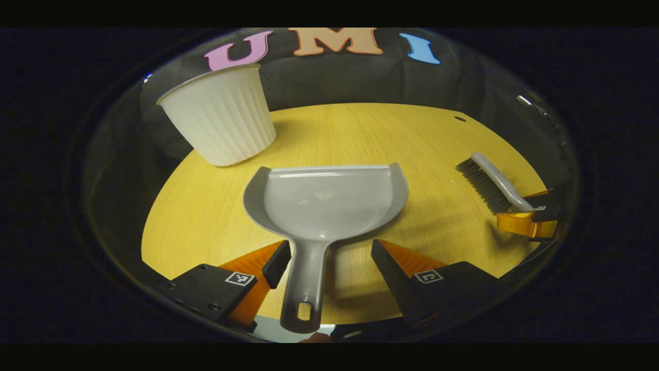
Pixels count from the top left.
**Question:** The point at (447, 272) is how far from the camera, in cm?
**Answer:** It's about 6.0 centimetres away.

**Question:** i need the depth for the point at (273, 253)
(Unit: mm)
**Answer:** Roughly 108 millimetres.

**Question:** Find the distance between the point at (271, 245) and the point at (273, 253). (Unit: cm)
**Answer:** It comes to 1.4 centimetres.

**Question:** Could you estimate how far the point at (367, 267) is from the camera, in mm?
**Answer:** I'd say 139 millimetres.

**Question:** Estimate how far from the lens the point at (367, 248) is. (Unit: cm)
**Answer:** The depth is 15.3 centimetres.

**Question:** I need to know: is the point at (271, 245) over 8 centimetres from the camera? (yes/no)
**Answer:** yes

